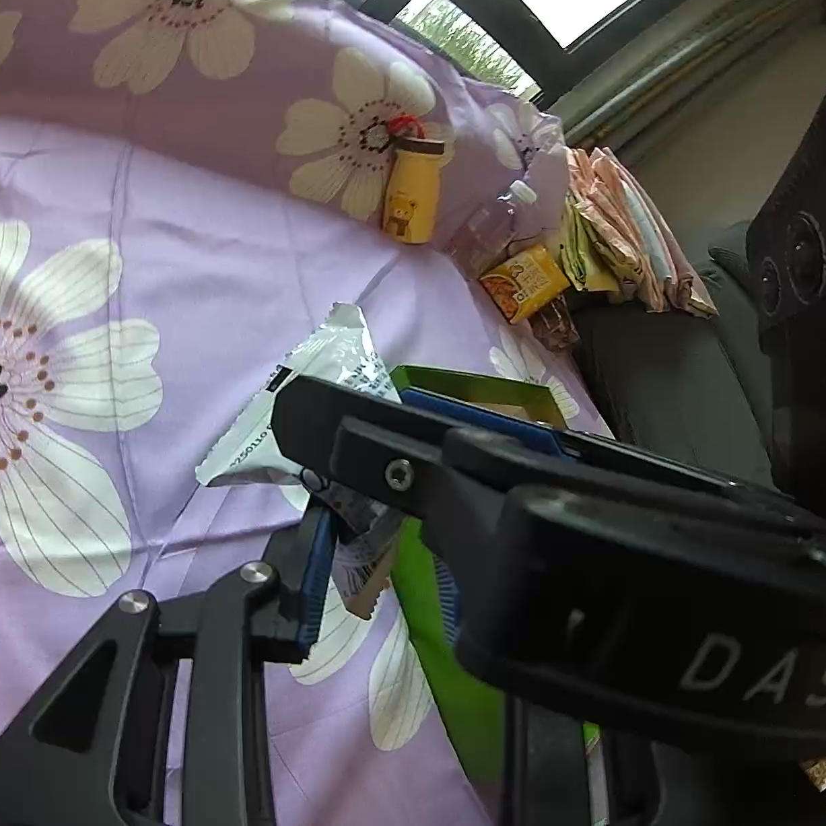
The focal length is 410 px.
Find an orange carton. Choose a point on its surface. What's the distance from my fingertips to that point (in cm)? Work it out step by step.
Where the fingertips would meet: at (389, 499), depth ≈ 13.1 cm
Orange carton: at (522, 281), depth ≈ 58.7 cm
Ahead = object depth - fingertip depth = 58.7 - 13.1 = 45.6 cm
Right of the fingertips ≈ 20.0 cm
Down from the fingertips ≈ -20.2 cm
Total distance = √(ahead² + right² + down²) = √(45.6² + 20.0² + (-20.2)²) = 53.7 cm
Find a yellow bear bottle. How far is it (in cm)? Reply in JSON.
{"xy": [413, 200], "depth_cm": 47.4}
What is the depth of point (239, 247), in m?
0.311
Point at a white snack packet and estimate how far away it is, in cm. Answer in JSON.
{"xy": [331, 353], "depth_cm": 13.2}
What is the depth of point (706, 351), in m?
0.711
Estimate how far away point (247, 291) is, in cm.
29.2
